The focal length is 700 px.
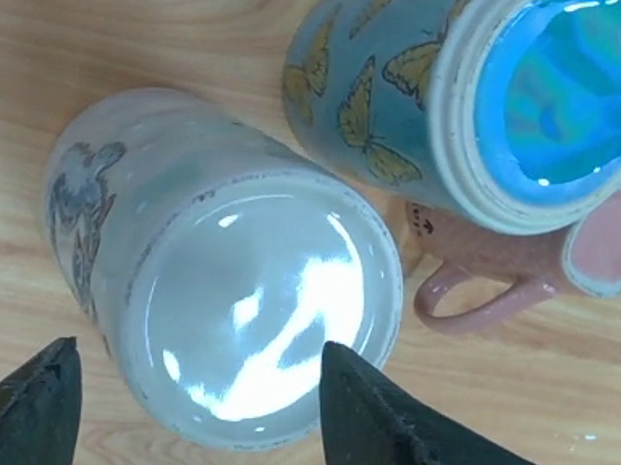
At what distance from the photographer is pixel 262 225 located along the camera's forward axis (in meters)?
0.163

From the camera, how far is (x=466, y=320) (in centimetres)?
30.7

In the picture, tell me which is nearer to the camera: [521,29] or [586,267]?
[521,29]

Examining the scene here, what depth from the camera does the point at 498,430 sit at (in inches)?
16.02

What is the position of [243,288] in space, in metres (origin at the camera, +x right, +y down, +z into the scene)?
(-0.016, 0.013, 0.164)

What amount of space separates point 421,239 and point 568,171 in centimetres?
12.3

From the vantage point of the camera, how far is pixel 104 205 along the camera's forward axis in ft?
0.602

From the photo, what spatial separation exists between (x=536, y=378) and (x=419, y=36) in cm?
25.3

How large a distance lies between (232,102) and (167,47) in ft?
0.116

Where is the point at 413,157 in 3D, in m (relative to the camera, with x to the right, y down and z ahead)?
(0.030, -0.023, 0.224)

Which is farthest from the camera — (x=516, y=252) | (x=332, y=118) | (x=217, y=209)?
(x=516, y=252)

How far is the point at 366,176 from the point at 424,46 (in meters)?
0.071

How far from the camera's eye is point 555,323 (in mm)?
402

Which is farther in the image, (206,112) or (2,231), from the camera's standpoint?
(2,231)

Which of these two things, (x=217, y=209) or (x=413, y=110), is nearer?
(x=217, y=209)

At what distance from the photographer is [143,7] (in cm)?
27.0

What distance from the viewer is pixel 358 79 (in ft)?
0.801

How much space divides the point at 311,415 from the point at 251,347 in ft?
0.089

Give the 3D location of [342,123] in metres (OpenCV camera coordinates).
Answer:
(0.010, -0.039, 0.258)

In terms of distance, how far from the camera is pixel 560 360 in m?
0.411

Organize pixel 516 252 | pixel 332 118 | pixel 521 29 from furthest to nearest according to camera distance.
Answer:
pixel 516 252 → pixel 332 118 → pixel 521 29

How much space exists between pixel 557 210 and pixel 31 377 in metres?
0.173

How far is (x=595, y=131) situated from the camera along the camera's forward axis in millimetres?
230
